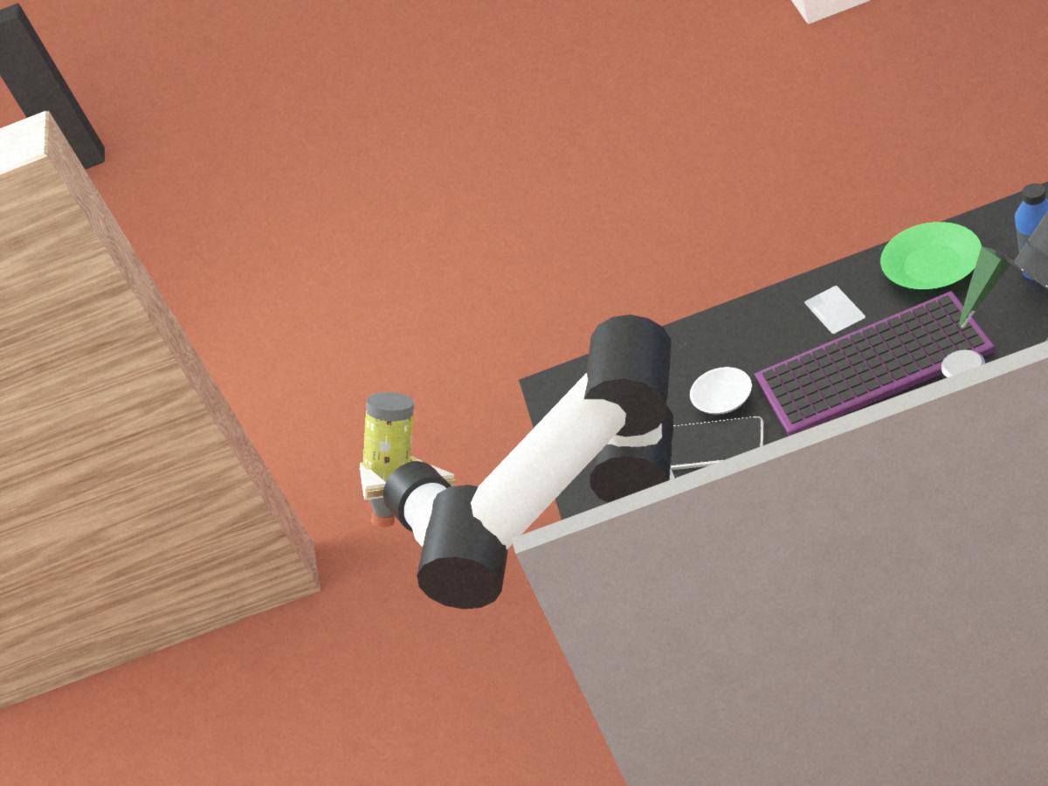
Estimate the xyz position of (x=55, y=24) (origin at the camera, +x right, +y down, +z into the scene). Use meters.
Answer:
(-1.522, -1.198, 5.272)

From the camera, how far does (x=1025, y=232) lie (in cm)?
221.0

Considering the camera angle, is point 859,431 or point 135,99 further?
point 135,99

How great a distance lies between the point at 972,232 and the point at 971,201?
108.8 cm

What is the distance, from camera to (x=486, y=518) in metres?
1.867

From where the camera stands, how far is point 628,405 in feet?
6.201

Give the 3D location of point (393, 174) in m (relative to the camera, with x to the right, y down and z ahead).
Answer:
(-0.329, -0.551, 4.087)

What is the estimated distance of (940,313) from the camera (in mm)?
2253

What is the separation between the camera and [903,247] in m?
2.376

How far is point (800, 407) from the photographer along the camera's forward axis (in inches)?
86.93

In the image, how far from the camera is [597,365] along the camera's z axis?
1896mm

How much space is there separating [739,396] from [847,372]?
0.504ft

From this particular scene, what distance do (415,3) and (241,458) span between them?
2143mm

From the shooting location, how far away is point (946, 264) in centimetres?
233.5

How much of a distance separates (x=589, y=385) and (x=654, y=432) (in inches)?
4.95

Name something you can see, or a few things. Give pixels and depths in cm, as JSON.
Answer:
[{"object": "bottle", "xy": [387, 442], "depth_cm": 205.4}, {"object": "keyboard", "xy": [869, 363], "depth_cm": 222.6}]

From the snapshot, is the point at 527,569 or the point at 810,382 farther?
the point at 810,382

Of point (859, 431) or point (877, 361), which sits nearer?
point (859, 431)
